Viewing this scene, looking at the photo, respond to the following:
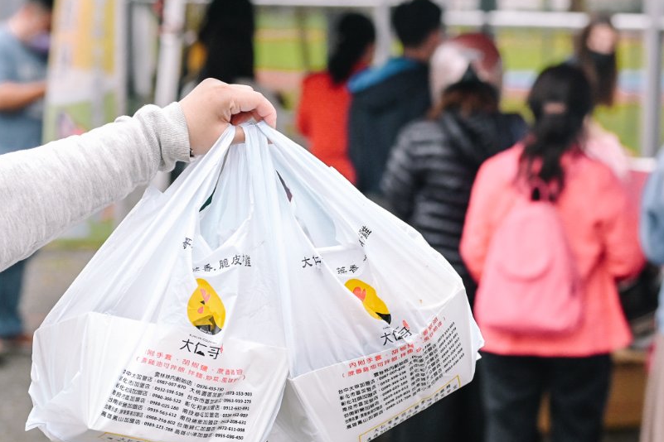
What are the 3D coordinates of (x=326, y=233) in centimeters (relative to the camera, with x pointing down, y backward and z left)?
(2, -374, 1)

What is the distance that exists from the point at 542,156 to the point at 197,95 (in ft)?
11.3

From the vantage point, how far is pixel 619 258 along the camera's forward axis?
672 cm

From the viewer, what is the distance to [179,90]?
30.3ft

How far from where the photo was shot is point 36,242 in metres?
3.08

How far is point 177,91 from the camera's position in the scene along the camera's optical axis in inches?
355

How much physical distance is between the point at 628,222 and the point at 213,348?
3544mm

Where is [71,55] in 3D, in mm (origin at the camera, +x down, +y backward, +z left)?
(-662, -8848, 1043)

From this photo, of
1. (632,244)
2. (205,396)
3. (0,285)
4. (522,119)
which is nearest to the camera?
(205,396)

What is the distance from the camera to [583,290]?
22.1 feet

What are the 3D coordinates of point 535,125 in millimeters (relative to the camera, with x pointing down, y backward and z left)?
(-300, -6916, -640)

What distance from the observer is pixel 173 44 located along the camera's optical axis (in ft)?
28.3

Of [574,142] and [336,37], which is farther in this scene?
[336,37]

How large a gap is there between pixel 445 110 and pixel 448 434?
127 cm

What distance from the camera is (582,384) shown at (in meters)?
6.97

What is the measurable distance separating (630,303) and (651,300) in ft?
0.27

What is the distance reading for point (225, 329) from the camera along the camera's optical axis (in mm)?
3414

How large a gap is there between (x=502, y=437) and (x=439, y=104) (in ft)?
4.11

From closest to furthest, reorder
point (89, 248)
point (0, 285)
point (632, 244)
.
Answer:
1. point (632, 244)
2. point (89, 248)
3. point (0, 285)

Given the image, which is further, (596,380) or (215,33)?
(215,33)

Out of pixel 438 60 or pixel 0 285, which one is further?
pixel 0 285

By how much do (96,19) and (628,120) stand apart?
61.1ft

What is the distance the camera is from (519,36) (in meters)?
29.0
